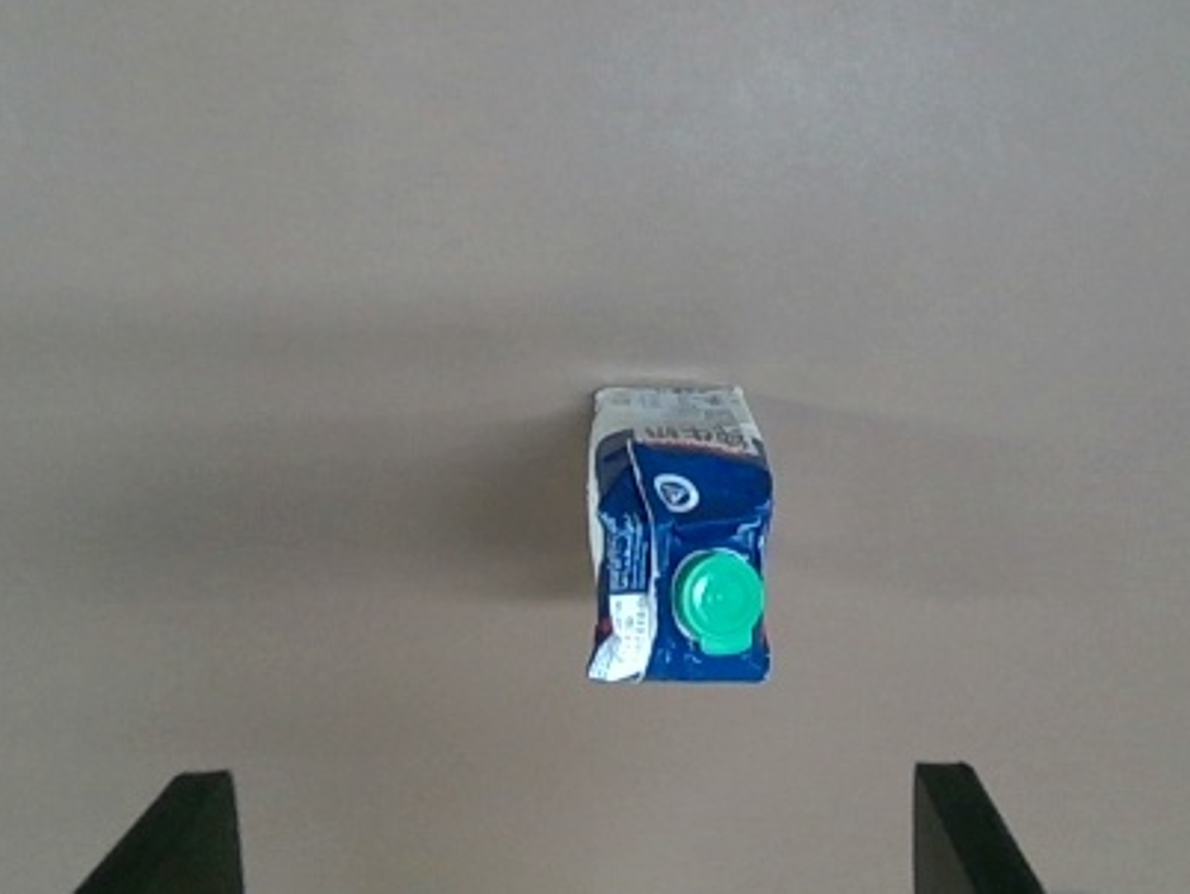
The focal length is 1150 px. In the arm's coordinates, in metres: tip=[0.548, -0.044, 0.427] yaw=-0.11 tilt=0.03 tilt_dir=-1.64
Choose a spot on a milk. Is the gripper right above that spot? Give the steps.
Milk: pixel (682, 572)
Spot straight below the gripper: (621, 361)
Offset right in the picture ≈ 0.023 m
Offset up in the picture ≈ -0.048 m
Picture right, in the arm's axes = (cos(yaw), sin(yaw)) = (cos(-0.11), sin(-0.11)) = (0.994, -0.110)
Picture up, in the arm's axes = (-sin(yaw), cos(yaw)) = (0.110, 0.994)
Move = offset right × picture right + offset up × picture up = 0.023 × (0.994, -0.110) + (-0.048) × (0.110, 0.994) = (0.018, -0.050) m
Goal = tip + move = (0.548, -0.044) + (0.018, -0.050) = (0.566, -0.094) m
Distance to move = √(0.018² + (-0.050)²) = 0.053 m
Lined up (within 0.02 m)? 0.053 ≥ 0.02, so no
